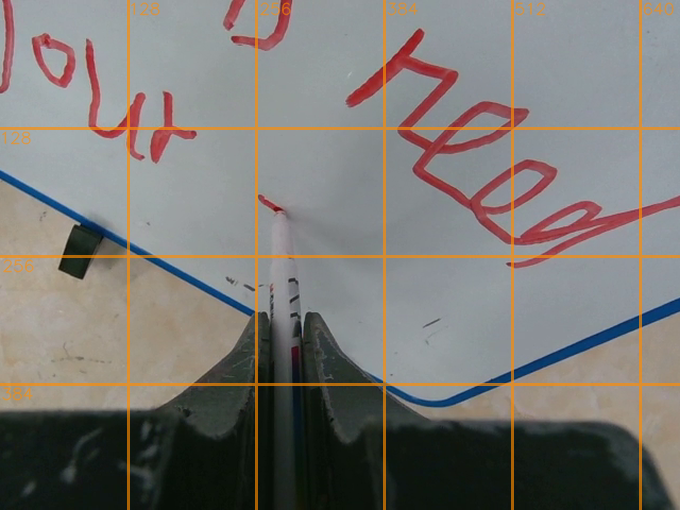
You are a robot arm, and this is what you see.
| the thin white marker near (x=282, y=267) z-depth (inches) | 6.2 |
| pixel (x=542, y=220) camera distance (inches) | 6.6 |
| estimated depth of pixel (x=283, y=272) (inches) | 6.1 |
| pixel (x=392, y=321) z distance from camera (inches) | 8.9 |
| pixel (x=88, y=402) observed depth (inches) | 10.1 |
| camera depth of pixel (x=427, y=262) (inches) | 7.7 |
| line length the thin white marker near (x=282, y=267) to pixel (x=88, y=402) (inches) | 7.1 |
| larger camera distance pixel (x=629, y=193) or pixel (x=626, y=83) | pixel (x=629, y=193) |
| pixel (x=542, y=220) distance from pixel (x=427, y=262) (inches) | 1.9 |
